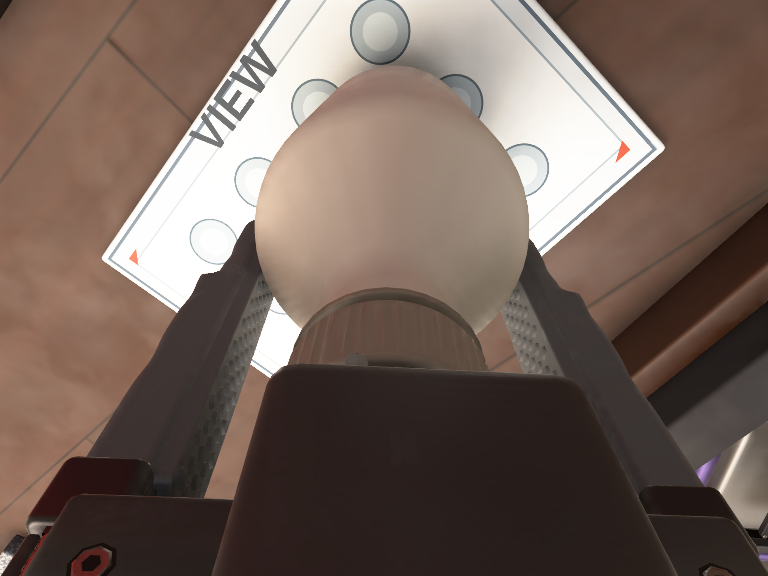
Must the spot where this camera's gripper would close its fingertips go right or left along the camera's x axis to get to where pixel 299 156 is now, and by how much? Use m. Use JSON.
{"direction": "left", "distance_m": 0.020}

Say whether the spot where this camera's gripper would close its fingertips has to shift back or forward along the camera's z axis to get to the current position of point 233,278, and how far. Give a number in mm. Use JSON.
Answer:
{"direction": "back", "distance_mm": 42}

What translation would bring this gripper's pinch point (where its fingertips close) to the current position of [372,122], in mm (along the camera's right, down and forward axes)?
(-4, -22, -59)

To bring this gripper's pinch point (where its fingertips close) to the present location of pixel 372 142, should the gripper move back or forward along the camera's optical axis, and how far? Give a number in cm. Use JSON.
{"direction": "back", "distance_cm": 6.3}

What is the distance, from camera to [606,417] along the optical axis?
92mm

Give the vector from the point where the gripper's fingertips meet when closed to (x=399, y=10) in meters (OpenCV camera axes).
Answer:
(0.005, -0.096, 0.036)

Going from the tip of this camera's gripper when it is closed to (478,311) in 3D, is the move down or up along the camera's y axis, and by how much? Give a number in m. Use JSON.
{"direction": "down", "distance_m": 0.017}

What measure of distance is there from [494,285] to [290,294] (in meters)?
0.043

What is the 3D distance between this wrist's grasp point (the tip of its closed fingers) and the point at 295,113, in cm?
9.3

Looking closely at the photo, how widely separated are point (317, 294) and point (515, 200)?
5.1 centimetres

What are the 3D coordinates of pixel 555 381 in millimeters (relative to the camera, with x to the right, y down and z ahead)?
(17, 9, 50)

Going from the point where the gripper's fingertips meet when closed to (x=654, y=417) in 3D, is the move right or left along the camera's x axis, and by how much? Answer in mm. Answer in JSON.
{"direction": "right", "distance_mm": 47}

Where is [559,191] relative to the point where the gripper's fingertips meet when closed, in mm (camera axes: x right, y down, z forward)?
(77, -31, 64)

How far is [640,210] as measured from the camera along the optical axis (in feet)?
0.786

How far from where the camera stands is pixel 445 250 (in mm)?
94

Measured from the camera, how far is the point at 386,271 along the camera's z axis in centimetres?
8.5

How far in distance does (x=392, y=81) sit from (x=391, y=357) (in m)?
0.105

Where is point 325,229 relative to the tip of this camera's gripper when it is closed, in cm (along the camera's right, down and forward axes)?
(-1.2, 0.2, -7.1)

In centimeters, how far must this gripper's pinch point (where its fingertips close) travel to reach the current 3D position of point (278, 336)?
12.9

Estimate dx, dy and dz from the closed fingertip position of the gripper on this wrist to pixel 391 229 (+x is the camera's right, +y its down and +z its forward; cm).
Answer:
(0.0, 0.2, -7.6)
